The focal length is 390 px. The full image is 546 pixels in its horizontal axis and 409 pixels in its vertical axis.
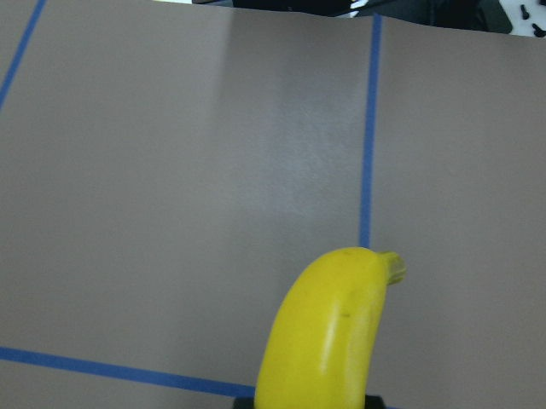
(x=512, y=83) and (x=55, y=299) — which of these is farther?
(x=512, y=83)

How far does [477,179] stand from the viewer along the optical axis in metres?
0.378

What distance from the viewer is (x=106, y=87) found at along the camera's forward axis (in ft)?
1.451

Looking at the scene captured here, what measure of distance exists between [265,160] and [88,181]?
18.4 cm

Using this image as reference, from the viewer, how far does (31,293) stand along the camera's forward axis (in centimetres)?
37.0

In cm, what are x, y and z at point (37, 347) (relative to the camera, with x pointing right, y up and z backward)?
(-21.2, -13.0, -35.3)

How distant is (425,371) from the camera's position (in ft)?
1.068

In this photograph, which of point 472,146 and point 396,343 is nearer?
point 396,343

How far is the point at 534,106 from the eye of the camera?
1.310ft

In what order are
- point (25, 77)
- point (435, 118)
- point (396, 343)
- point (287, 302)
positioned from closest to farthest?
point (287, 302) → point (396, 343) → point (435, 118) → point (25, 77)

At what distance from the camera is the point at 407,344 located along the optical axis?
0.334 m

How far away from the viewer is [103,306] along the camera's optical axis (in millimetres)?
362

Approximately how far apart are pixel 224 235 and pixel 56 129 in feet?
0.743

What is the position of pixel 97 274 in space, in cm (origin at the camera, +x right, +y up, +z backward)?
(-16.6, -6.8, -37.2)

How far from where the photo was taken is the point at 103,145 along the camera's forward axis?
418 millimetres

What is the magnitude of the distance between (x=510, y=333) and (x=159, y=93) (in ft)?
1.354

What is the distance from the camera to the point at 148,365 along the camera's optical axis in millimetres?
342

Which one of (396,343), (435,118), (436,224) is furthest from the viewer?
(435,118)

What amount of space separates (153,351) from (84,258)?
4.44 inches

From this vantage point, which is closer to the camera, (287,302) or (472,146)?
(287,302)

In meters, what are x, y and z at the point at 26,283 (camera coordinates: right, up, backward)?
(-0.235, -0.076, -0.374)

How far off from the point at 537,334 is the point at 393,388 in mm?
130

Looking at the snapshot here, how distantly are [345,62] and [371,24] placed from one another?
6.1 cm
